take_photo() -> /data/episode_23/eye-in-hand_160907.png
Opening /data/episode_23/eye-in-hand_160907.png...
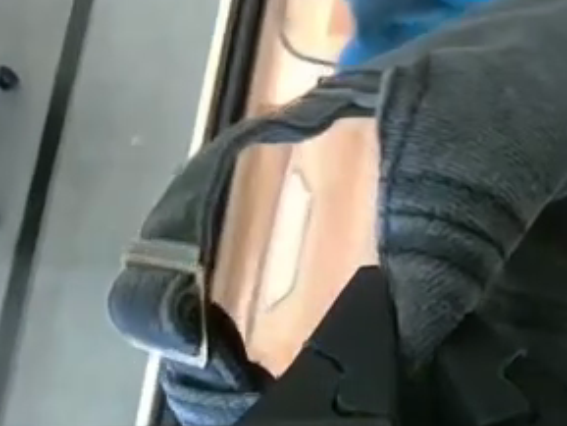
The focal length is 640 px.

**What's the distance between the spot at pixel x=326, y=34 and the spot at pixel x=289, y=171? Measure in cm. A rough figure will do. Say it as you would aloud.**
Ten centimetres

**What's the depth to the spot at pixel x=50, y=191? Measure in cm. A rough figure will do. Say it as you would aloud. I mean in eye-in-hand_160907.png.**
One hundred seventy centimetres

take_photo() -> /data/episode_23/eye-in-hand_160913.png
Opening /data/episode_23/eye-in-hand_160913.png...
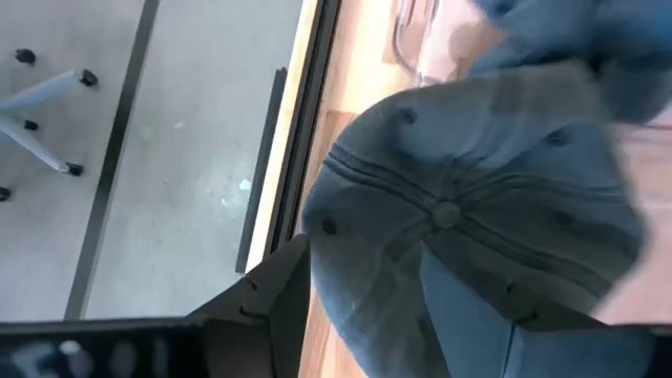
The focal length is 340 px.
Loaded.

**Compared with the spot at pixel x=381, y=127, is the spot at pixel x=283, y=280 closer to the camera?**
Yep

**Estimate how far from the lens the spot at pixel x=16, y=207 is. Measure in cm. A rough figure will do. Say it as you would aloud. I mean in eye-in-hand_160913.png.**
One hundred forty-six centimetres

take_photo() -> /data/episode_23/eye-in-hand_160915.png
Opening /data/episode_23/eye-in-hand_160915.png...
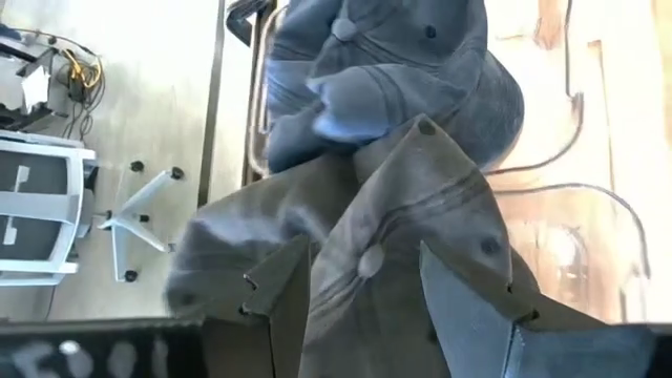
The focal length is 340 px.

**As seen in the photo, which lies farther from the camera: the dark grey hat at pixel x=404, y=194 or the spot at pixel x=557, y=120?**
The spot at pixel x=557, y=120

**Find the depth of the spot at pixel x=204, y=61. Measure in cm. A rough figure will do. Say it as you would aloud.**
One hundred eighty-three centimetres

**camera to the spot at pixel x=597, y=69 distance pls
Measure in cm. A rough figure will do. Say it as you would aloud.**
Twenty-eight centimetres

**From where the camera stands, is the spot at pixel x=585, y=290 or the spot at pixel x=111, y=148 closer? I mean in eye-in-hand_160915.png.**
The spot at pixel x=585, y=290

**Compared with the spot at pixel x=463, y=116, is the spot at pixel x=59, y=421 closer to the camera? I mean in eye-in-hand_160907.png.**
Nope

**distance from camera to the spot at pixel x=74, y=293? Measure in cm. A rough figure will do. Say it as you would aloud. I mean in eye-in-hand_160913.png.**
One hundred thirty-six centimetres

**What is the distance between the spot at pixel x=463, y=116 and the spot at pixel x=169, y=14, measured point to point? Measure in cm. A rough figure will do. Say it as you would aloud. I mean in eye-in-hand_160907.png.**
One hundred sixty centimetres

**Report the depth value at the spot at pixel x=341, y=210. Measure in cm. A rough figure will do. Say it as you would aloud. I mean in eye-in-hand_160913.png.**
Seventeen centimetres

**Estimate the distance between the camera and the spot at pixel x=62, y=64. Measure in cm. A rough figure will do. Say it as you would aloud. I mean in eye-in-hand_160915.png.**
Two hundred fifty centimetres

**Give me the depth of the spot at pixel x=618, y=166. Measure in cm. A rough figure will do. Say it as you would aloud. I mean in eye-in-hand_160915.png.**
Twenty-seven centimetres

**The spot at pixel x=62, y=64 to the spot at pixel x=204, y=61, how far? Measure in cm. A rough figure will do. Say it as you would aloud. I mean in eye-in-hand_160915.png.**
One hundred fifty centimetres

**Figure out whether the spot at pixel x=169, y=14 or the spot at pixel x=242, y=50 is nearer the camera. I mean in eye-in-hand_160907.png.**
The spot at pixel x=242, y=50

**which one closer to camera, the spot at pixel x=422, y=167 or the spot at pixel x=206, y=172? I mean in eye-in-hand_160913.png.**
The spot at pixel x=422, y=167

